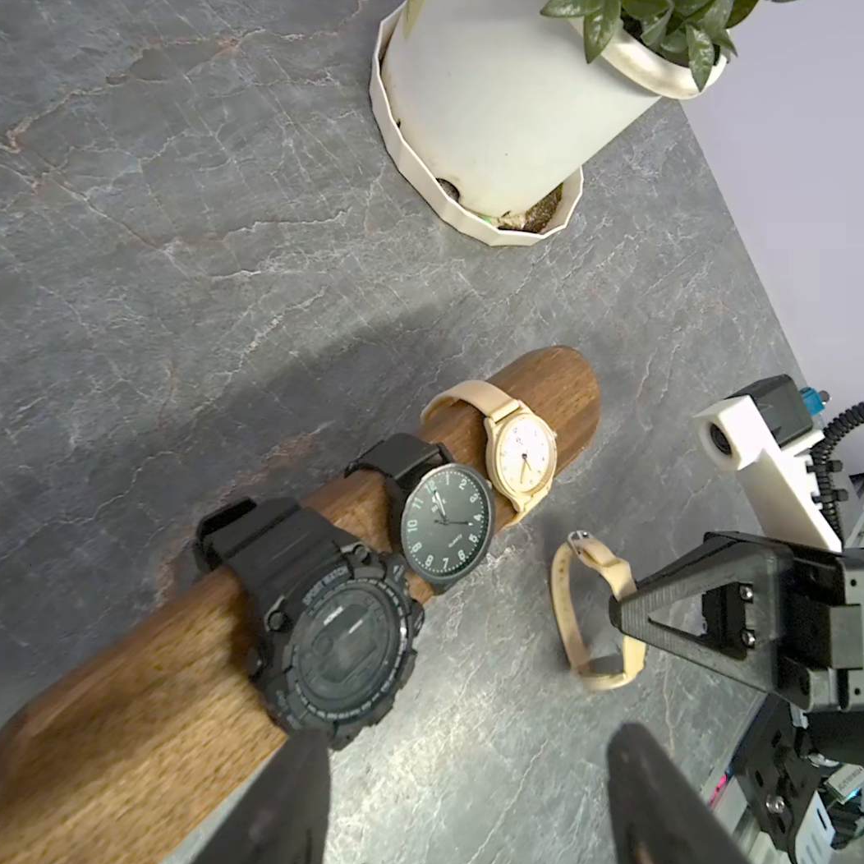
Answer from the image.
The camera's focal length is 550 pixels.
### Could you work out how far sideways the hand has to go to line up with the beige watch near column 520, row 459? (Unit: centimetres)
Maybe 2.4 cm right.

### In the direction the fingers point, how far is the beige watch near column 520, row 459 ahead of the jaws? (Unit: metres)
Roughly 0.130 m.

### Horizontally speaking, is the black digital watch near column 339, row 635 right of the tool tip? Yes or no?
No

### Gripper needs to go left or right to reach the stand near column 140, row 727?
It's left for the stand near column 140, row 727.

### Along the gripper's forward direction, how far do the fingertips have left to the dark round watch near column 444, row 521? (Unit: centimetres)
10.0 cm in the pointing direction.

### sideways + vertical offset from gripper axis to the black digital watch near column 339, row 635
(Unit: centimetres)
It's 3.4 cm left and 2.9 cm down in the gripper's frame.

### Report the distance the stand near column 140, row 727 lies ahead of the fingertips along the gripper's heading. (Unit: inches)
1.3 in from the fingertips.

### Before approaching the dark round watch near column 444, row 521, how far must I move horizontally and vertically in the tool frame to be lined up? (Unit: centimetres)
The sideways and vertical offset from the gripper's axis to the dark round watch near column 444, row 521 is 0.5 cm left and 2.2 cm down.

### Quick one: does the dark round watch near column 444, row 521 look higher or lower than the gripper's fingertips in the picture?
The dark round watch near column 444, row 521 is higher in the picture.

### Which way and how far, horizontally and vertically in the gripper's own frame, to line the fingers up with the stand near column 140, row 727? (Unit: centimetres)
The sideways and vertical offset from the gripper's axis to the stand near column 140, row 727 is 8.0 cm left and 3.5 cm down.

